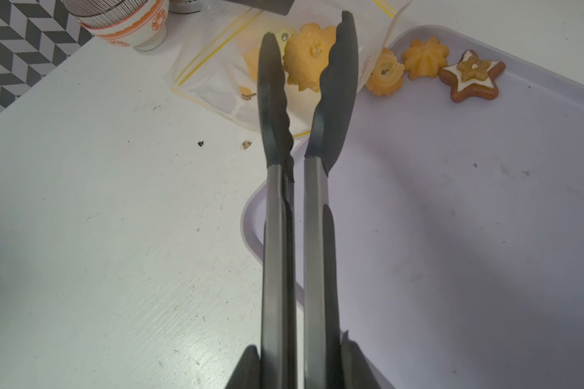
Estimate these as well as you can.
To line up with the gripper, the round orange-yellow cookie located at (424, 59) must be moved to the left in this image.
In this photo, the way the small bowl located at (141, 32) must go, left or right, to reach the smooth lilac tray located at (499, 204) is right.
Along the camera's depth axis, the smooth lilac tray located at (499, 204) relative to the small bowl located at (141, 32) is closer.
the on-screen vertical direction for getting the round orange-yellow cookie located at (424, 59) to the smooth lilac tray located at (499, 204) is down
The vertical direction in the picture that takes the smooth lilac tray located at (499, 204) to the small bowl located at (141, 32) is up.
